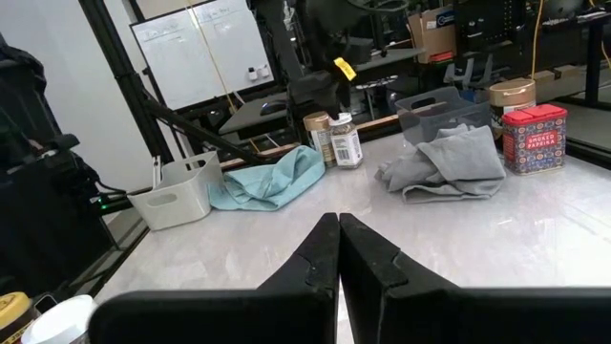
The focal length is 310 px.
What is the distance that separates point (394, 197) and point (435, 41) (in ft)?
6.146

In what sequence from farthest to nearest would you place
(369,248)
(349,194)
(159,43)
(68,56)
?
1. (159,43)
2. (68,56)
3. (349,194)
4. (369,248)

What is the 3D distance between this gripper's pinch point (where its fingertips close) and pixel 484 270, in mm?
260

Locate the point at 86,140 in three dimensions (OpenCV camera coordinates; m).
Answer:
(-1.866, -0.272, 2.558)

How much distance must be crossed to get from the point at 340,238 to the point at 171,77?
10.176 ft

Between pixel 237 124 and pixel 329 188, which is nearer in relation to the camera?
pixel 329 188

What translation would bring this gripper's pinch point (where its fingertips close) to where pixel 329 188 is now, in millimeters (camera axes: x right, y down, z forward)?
(24, 9, 460)

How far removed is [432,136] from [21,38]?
3.027 meters

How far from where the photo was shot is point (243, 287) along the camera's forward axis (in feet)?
1.232

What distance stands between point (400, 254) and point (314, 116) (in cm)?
60.6

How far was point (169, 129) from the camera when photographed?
809 mm

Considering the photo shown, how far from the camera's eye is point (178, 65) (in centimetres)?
274.1

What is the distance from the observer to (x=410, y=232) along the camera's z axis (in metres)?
0.387

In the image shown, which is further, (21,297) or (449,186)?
(449,186)

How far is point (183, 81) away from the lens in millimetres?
2796

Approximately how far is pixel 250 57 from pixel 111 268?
255.3cm

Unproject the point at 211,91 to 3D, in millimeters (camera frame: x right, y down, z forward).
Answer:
(-911, -755, 2843)

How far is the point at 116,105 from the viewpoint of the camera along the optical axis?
2.572 metres

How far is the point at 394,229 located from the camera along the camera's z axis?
0.401 metres

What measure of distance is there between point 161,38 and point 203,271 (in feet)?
9.234

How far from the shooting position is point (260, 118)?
1136 millimetres

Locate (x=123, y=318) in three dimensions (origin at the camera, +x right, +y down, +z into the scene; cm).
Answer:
(-2.2, 1.7, 3.6)

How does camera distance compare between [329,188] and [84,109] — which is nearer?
[329,188]

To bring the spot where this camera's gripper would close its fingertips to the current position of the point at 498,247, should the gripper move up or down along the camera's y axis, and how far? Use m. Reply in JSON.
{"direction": "down", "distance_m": 0.059}

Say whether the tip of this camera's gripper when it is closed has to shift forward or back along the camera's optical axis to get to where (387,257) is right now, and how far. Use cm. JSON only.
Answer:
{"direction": "back", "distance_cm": 3.7}

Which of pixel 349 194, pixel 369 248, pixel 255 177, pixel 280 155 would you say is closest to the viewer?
pixel 369 248

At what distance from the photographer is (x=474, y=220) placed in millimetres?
375
